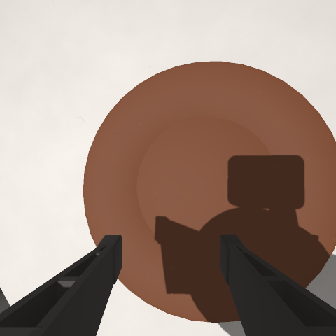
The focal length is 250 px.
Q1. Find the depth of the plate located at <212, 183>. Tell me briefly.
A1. The plate located at <212, 183> appears at a camera distance of 22.5 cm.

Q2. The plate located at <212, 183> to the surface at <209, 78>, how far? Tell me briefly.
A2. From the plate located at <212, 183> to the surface at <209, 78> it is 9.6 cm.

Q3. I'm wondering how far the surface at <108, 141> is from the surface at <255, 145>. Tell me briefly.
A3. The straight-line distance between the surface at <255, 145> and the surface at <108, 141> is 13.6 cm.

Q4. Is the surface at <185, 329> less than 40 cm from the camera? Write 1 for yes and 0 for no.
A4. 1

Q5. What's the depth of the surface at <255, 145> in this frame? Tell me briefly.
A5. The surface at <255, 145> appears at a camera distance of 22.2 cm.

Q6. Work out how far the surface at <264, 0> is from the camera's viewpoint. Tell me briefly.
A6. From the lens, the surface at <264, 0> is about 23.6 cm away.

